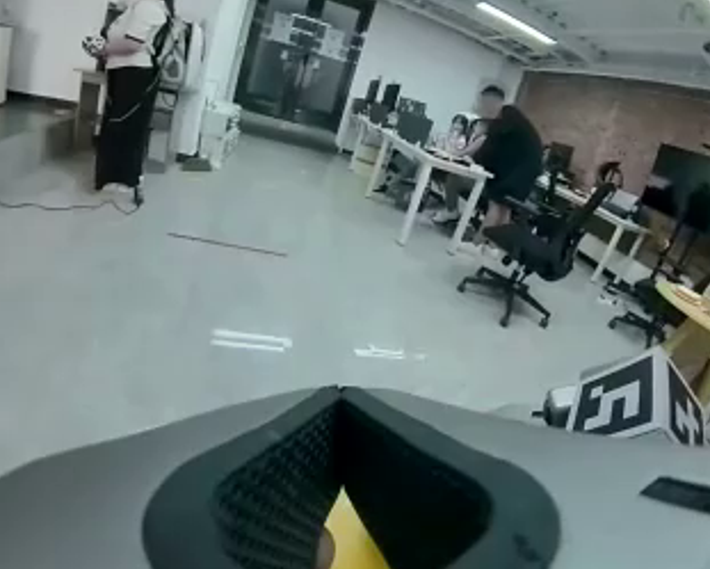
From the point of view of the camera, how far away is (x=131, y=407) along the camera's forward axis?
0.988m

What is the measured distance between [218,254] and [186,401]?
0.976 m

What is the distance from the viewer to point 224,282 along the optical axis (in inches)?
66.19

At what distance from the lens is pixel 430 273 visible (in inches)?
98.71

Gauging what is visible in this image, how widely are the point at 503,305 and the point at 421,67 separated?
3.915 m

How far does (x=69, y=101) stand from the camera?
7.517ft

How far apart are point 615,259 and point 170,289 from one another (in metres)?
4.344

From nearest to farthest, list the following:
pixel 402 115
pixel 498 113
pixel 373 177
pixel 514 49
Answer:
pixel 498 113 → pixel 402 115 → pixel 373 177 → pixel 514 49

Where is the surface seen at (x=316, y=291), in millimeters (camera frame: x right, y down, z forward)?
(-210, 40, 1876)

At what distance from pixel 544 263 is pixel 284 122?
441.0 centimetres

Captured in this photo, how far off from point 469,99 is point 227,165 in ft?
12.820

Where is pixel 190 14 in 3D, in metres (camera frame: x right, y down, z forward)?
(-1.424, -2.223, 2.164)

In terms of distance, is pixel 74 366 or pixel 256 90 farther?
pixel 256 90

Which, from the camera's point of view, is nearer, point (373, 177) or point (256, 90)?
point (373, 177)

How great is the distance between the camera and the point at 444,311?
2.087m

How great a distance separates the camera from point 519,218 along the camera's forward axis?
7.068 feet

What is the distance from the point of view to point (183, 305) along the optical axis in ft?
4.772

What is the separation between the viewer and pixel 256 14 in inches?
154.50

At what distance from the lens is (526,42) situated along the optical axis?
3916 millimetres

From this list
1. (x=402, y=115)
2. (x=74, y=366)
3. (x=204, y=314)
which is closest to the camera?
(x=74, y=366)

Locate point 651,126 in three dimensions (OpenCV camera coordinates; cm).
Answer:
(363.8, -171.0, 311.4)

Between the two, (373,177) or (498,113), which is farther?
(373,177)

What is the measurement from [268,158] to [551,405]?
4.174 metres
